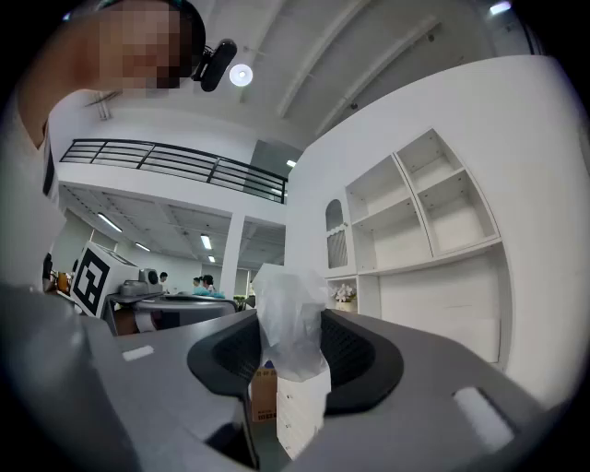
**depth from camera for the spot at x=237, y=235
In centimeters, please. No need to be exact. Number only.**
209

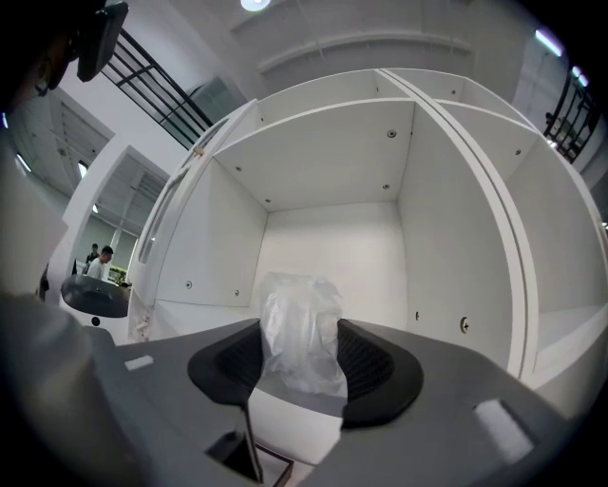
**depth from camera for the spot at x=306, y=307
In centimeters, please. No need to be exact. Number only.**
9

